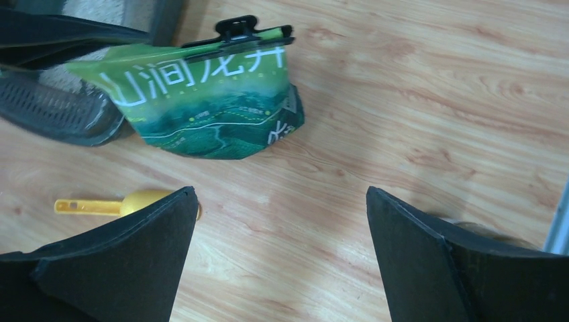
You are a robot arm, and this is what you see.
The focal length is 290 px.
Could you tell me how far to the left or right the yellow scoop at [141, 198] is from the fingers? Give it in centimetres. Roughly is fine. I'd say 20 cm left.
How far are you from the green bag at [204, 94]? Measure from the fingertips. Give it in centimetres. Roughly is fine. About 18 cm straight-line.
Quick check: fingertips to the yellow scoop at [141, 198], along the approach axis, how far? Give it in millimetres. The yellow scoop at [141, 198]: 143 mm.
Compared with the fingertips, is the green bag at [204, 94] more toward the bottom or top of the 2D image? The green bag at [204, 94] is closer to the top edge than the fingertips.
